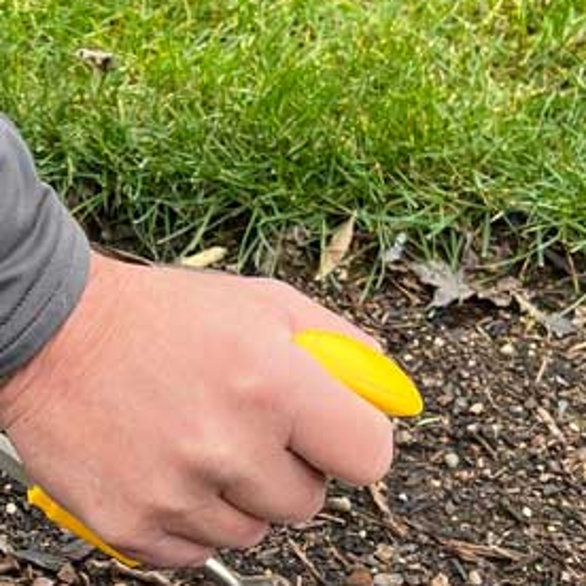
Input: how wide would u say the yellow handle grip at [336, 359] is
Use a full sentence.
Output: A gripper closing on the yellow handle grip at [336, 359] needs an opening of about 3.3 centimetres.
